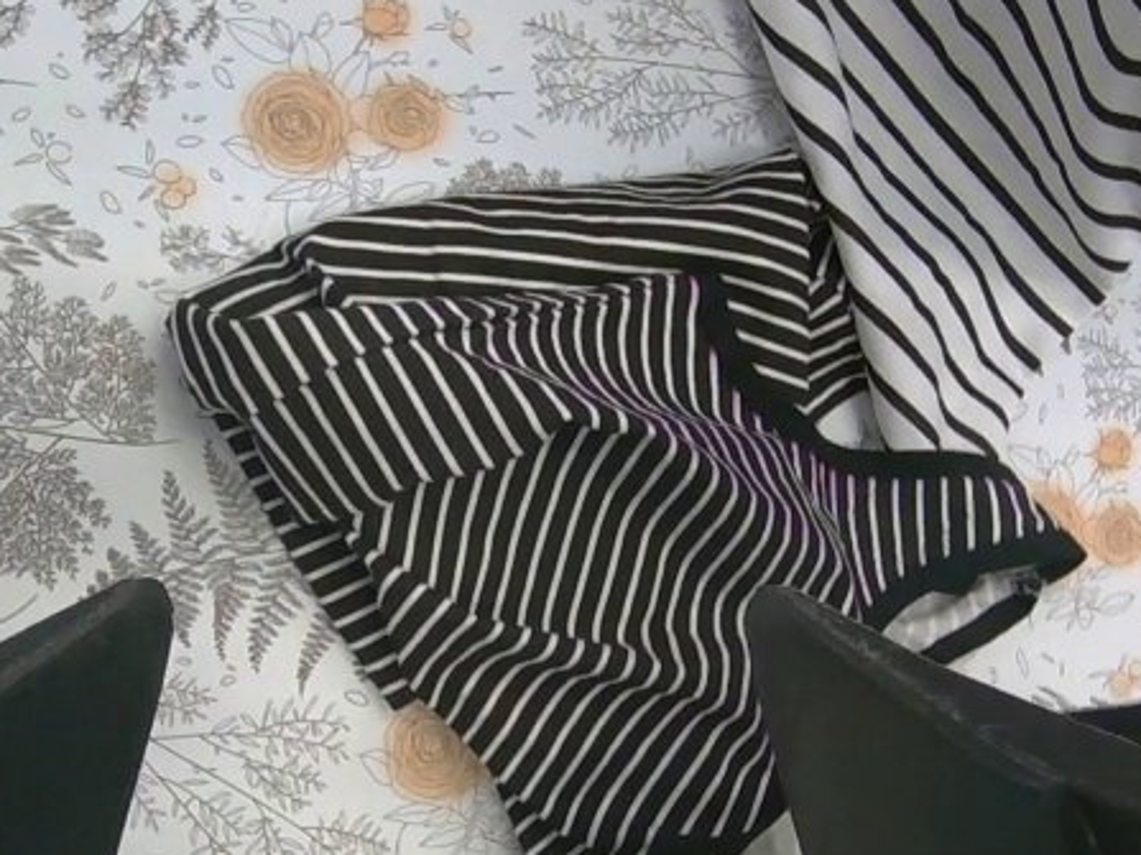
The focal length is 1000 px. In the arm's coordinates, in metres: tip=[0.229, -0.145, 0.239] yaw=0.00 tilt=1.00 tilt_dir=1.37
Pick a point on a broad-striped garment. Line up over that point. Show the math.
Broad-striped garment: at (532, 481)
Going straight down, the gripper lands at: (282, 591)
Gap right in the picture ≈ 0.072 m
Gap up in the picture ≈ 0.036 m
Picture right, in the arm's axes = (cos(yaw), sin(yaw)) = (cos(0.00), sin(0.00)) = (1.000, 0.000)
Picture up, in the arm's axes = (-sin(yaw), cos(yaw)) = (0.000, 1.000)
Move = gap right * picture right + gap up * picture up = 0.072 * (1.000, 0.000) + 0.036 * (0.000, 1.000) = (0.072, 0.036) m
Goal = tip + move = (0.229, -0.145) + (0.072, 0.036) = (0.301, -0.109) m
Distance to move = sqrt(0.072^2 + 0.036^2) = 0.080 m
Lined up already (within 0.02 m)? 0.080 >= 0.02, so no
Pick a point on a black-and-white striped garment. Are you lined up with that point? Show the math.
Black-and-white striped garment: at (1032, 59)
Going straight down, the gripper lands at: (282, 591)
Gap right in the picture ≈ 0.265 m
Gap up in the picture ≈ 0.201 m
Picture right, in the arm's axes = (cos(yaw), sin(yaw)) = (cos(0.00), sin(0.00)) = (1.000, 0.000)
Picture up, in the arm's axes = (-sin(yaw), cos(yaw)) = (0.000, 1.000)
Move = gap right * picture right + gap up * picture up = 0.265 * (1.000, 0.000) + 0.201 * (0.000, 1.000) = (0.265, 0.201) m
Goal = tip + move = (0.229, -0.145) + (0.265, 0.201) = (0.494, 0.056) m
Distance to move = sqrt(0.265^2 + 0.201^2) = 0.333 m
Lined up (within 0.02 m)? 0.333 >= 0.02, so no
